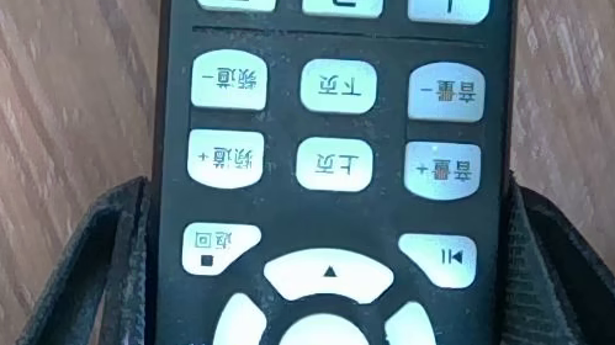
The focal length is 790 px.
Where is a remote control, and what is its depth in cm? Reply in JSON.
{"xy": [330, 101], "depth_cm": 11.0}
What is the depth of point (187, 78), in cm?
11.1
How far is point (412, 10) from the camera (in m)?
0.107
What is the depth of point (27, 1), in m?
0.140
